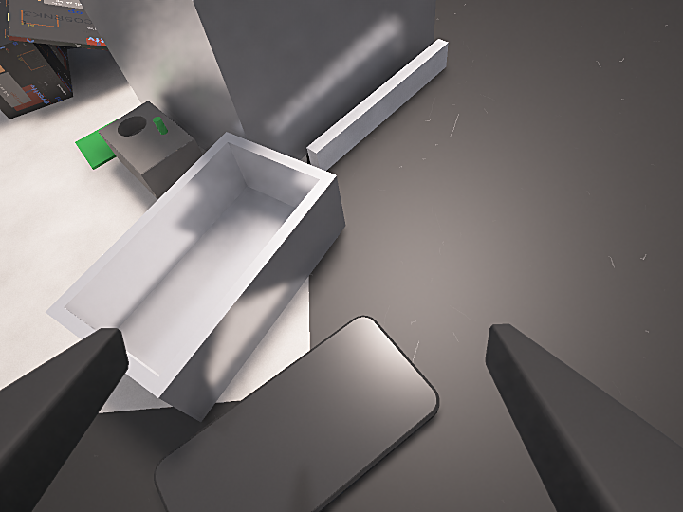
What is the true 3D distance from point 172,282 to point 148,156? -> 105mm
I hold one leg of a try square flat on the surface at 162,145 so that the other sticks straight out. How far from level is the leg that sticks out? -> 90 degrees
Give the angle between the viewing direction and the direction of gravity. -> 33 degrees
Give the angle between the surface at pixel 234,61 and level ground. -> 90 degrees
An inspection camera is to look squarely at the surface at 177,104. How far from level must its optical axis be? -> 0 degrees
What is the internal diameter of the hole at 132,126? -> 25mm
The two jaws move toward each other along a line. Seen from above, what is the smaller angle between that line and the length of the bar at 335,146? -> 46 degrees
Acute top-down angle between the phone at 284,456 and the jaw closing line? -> 35 degrees
